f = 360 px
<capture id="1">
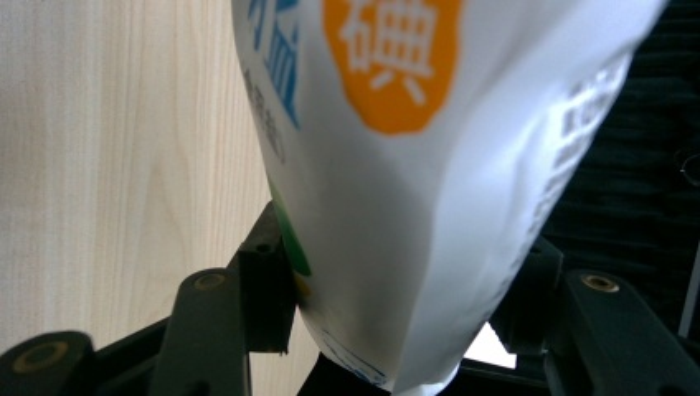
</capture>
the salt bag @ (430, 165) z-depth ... 5 cm.
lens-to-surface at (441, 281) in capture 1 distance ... 6 cm.
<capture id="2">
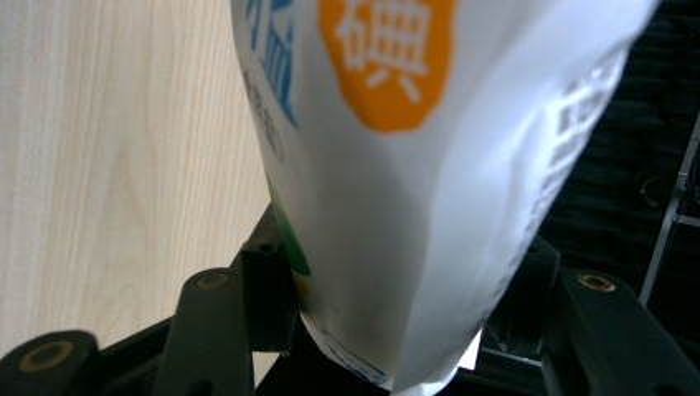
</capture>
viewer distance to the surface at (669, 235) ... 165 cm.
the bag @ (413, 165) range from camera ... 5 cm.
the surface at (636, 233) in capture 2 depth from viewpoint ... 169 cm.
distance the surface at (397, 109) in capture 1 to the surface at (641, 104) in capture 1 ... 196 cm.
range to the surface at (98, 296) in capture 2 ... 18 cm.
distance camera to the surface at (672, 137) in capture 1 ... 152 cm.
